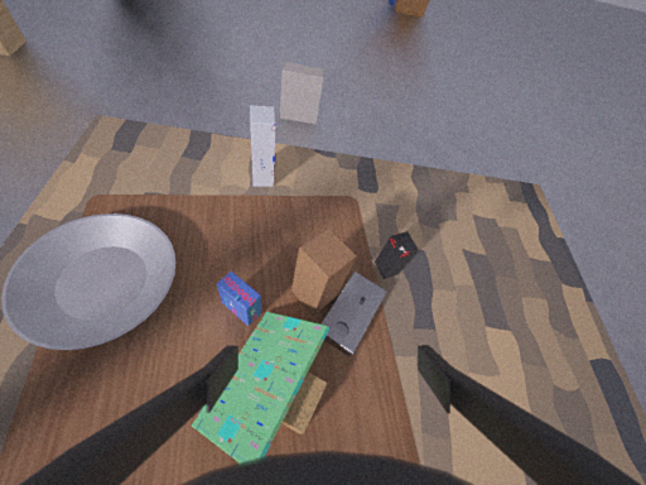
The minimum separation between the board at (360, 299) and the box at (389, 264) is 24mm.
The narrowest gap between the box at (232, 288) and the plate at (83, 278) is 53mm.
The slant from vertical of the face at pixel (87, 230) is 58°.
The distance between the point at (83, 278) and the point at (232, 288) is 174mm.
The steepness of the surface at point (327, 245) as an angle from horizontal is 0°.
